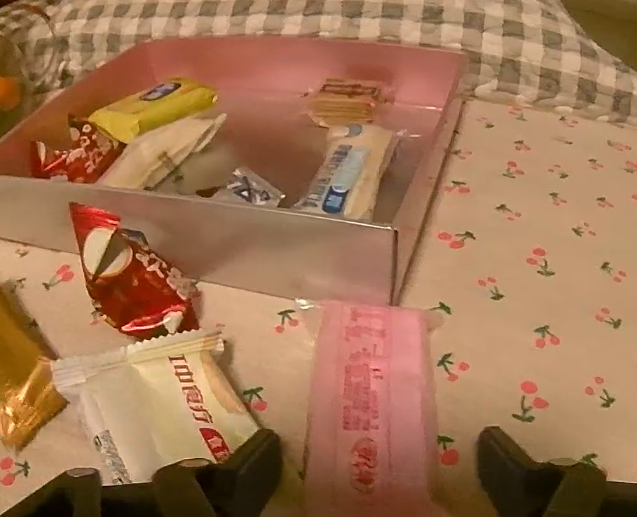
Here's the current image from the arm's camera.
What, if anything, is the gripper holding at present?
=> The gripper does not appear to be holding anything, as its jaws are open.
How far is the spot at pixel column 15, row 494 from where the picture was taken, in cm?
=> 15.5
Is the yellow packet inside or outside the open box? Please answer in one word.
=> Inside
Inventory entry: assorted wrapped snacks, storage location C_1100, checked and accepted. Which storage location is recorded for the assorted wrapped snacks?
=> Location C_1100
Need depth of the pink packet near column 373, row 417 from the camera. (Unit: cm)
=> 14.4
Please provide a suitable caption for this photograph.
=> Individually wrapped snacks lie in and around an open box on a cherry-patterned cloth.
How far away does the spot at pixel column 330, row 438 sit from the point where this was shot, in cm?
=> 14.1
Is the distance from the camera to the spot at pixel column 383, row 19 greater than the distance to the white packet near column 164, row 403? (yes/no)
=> yes
